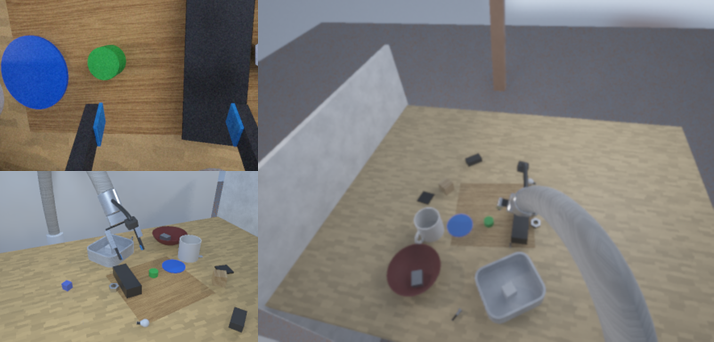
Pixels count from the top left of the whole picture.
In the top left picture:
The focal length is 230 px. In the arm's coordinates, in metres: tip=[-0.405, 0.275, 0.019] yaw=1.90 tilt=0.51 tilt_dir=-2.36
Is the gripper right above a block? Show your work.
Block: pixel (216, 55)
Spot straight below the gripper: (184, 71)
Gap right in the image: about 0.031 m
Gap up in the image: about 0.025 m
Image right, in the arm's axes = (cos(yaw), sin(yaw)) = (cos(1.90), sin(1.90)) = (-0.323, 0.946)
Image up, in the arm's axes = (-sin(yaw), cos(yaw)) = (-0.946, -0.323)
Move = gap right * image right + gap up * image up = 0.031 * (-0.323, 0.946) + 0.025 * (-0.946, -0.323) = (-0.034, 0.021) m
Target = tip + move = (-0.405, 0.275) + (-0.034, 0.021) = (-0.439, 0.296) m
Distance to move = sqrt((-0.034)^2 + 0.021^2) = 0.040 m
Lined up (within 0.02 m)? 0.040 >= 0.02, so no
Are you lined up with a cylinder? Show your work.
Cylinder: pixel (106, 62)
Spot straight below the gripper: (184, 71)
Gap right in the image: about -0.082 m
Gap up in the image: about 0.010 m
Image right, in the arm's axes = (cos(yaw), sin(yaw)) = (cos(1.90), sin(1.90)) = (-0.323, 0.946)
Image up, in the arm's axes = (-sin(yaw), cos(yaw)) = (-0.946, -0.323)
Move = gap right * image right + gap up * image up = -0.082 * (-0.323, 0.946) + 0.010 * (-0.946, -0.323) = (0.017, -0.081) m
Target = tip + move = (-0.405, 0.275) + (0.017, -0.081) = (-0.388, 0.194) m
Distance to move = sqrt(0.017^2 + (-0.081)^2) = 0.083 m
Lined up (within 0.02 m)? 0.083 >= 0.02, so no
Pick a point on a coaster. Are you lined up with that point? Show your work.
Coaster: pixel (34, 71)
Spot straight below the gripper: (184, 71)
Gap right in the image: about -0.189 m
Gap up in the image: about -0.013 m
Image right, in the arm's axes = (cos(yaw), sin(yaw)) = (cos(1.90), sin(1.90)) = (-0.323, 0.946)
Image up, in the arm's axes = (-sin(yaw), cos(yaw)) = (-0.946, -0.323)
Move = gap right * image right + gap up * image up = -0.189 * (-0.323, 0.946) + (-0.013) * (-0.946, -0.323) = (0.073, -0.175) m
Target = tip + move = (-0.405, 0.275) + (0.073, -0.175) = (-0.332, 0.100) m
Distance to move = sqrt(0.073^2 + (-0.175)^2) = 0.190 m
Lined up (within 0.02 m)? 0.190 >= 0.02, so no
